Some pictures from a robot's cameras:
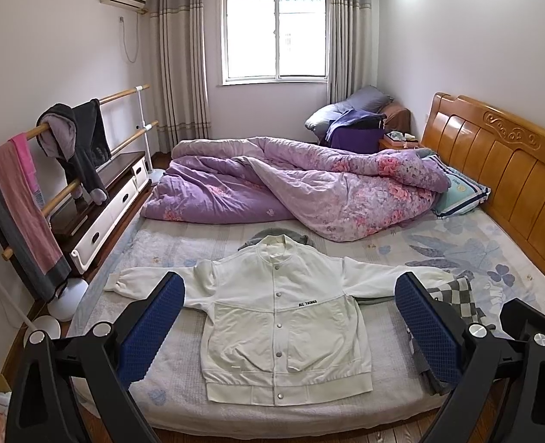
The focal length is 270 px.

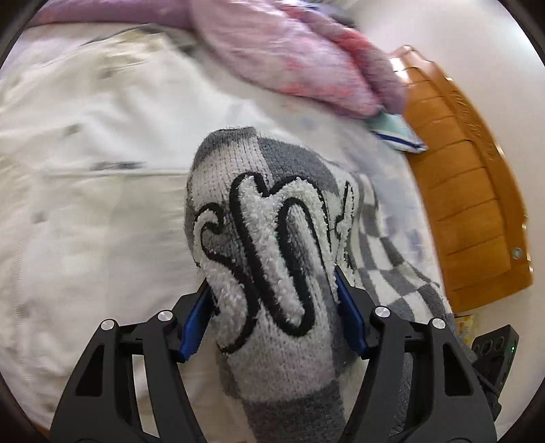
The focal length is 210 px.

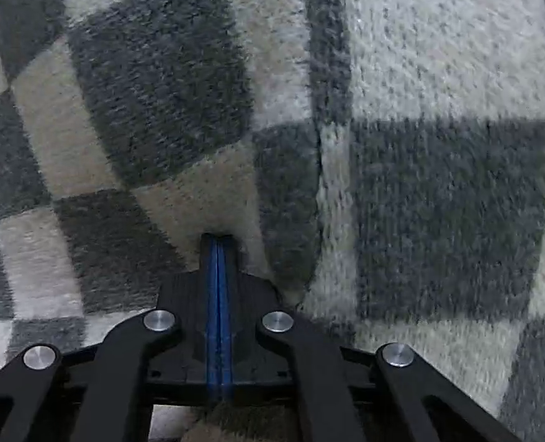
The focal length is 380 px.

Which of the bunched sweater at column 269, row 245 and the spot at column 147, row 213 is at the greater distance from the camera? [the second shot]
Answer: The spot at column 147, row 213.
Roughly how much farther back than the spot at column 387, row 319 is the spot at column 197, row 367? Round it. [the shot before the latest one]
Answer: 11 cm.
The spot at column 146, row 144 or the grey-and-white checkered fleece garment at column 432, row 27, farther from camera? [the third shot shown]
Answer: The spot at column 146, row 144.
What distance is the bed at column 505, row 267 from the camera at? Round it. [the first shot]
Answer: 84 cm.
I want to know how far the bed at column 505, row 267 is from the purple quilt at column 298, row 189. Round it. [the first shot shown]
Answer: 107 cm.
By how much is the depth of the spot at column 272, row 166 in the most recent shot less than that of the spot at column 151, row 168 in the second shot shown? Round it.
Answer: 12 cm.
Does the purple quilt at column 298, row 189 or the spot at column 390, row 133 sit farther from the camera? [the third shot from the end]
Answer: The spot at column 390, row 133.
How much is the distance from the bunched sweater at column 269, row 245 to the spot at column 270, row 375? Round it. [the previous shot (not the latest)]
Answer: 5 cm.
